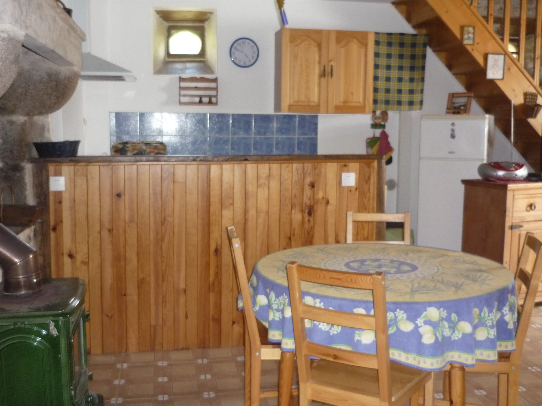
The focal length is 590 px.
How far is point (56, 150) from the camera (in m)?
3.513
